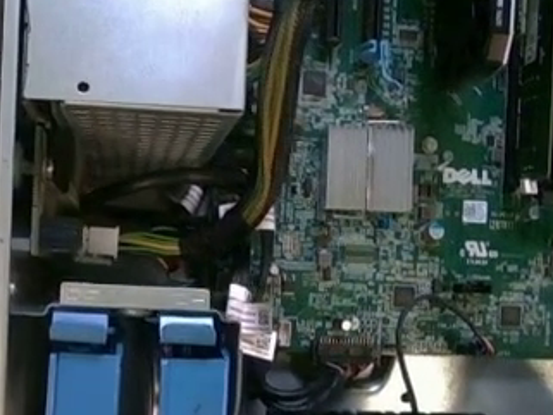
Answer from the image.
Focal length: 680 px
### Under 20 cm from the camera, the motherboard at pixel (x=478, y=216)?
No.

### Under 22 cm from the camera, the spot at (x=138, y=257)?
No.

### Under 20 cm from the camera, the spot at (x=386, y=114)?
No.

